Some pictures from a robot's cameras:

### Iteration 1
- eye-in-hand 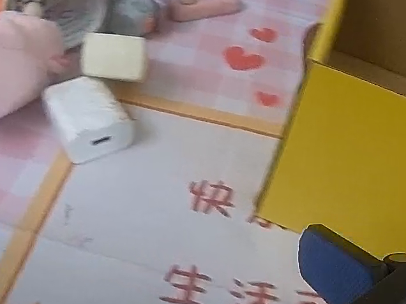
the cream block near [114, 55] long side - 46 millimeters

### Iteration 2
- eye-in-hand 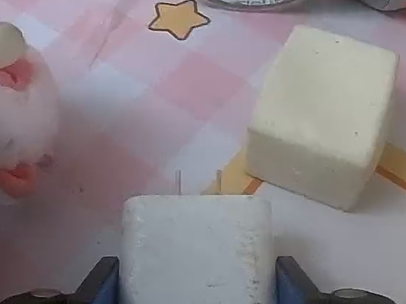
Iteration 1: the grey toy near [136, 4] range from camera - 390 millimeters
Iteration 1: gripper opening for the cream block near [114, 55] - 31 millimeters
